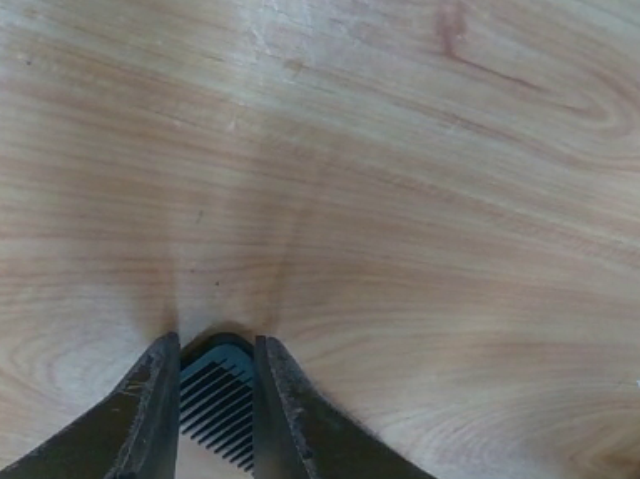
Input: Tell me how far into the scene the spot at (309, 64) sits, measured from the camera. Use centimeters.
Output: 11.8
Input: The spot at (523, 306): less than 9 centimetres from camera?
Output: No.
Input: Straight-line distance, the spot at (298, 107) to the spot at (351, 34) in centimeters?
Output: 1.4
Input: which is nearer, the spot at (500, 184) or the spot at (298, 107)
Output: spot at (298, 107)
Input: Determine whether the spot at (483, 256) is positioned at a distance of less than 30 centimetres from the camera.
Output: Yes.
